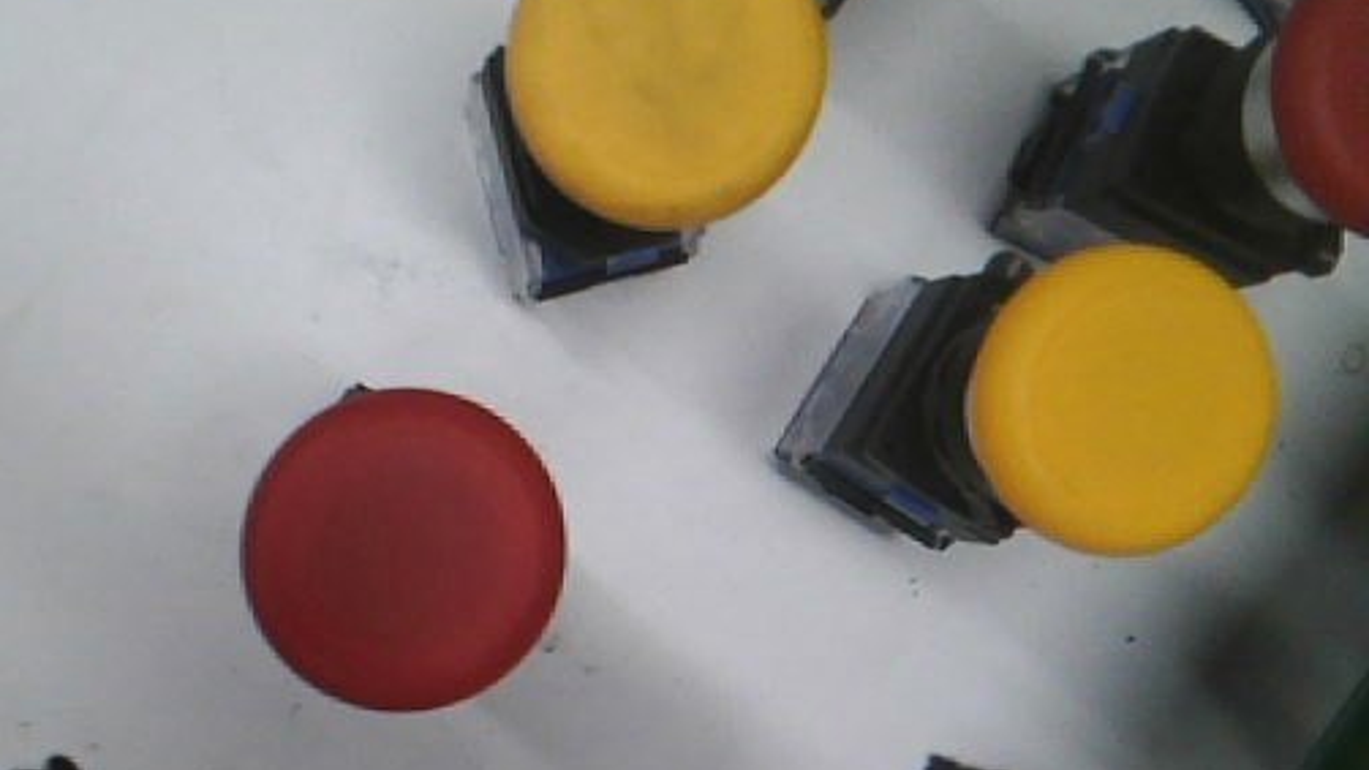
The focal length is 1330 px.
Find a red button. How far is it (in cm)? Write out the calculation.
Pixel: (404, 523)
Edges: (243, 549), (564, 549)
Span in the image = 564 − 243 = 321 px
Real span ≈ 3.8 cm
Depth = focal length × real span ÷ span in the image = 1330 × 3.8 ÷ 321 = 15.7 cm
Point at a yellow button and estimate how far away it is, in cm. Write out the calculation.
Pixel: (665, 80)
Edges: (510, 93), (823, 93)
Span in the image = 823 − 510 = 313 px
Real span ≈ 3.7 cm
Depth = focal length × real span ÷ span in the image = 1330 × 3.7 ÷ 313 = 15.7 cm
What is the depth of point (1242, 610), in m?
0.25
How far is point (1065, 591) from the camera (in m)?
0.24
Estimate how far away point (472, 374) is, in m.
0.23
